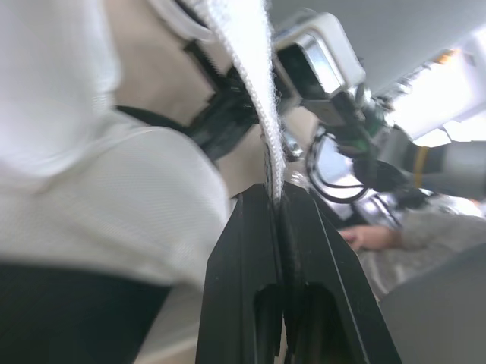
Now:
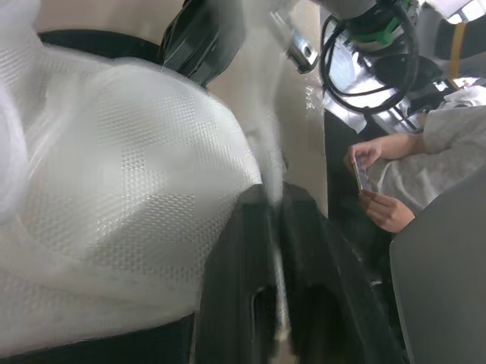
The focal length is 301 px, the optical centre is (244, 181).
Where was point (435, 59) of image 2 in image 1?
[402, 170]
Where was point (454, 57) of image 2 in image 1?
[417, 171]
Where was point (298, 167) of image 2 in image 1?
hidden
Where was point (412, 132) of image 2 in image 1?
[395, 227]
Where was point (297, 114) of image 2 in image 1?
hidden
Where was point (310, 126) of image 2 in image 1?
hidden
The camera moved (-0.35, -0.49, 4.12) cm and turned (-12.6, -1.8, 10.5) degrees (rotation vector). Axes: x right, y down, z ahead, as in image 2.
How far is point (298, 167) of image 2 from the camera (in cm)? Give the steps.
Match in image 1: hidden, so can't triangulate
Estimated depth ~ 25.3 cm
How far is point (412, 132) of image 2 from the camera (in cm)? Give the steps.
Match in image 1: (395, 227)
Lens distortion: small
Without the rotation = (395, 227) rotated by (12.6, 1.8, -10.5) degrees = (407, 131)
Disparity in x = 407 - 412 = -5 px, too small to triangulate
Estimated depth ~ 88.2 cm
